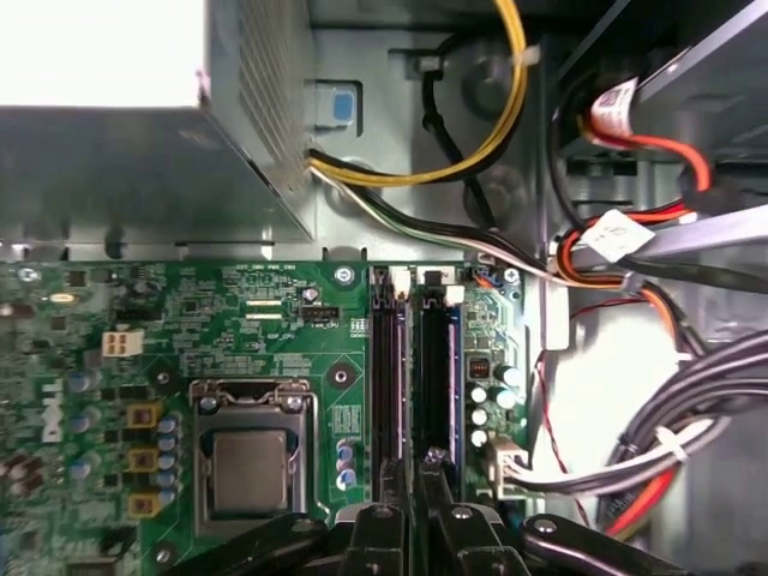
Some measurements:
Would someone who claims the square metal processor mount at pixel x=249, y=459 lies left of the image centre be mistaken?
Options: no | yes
no
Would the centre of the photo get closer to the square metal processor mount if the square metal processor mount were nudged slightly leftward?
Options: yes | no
no
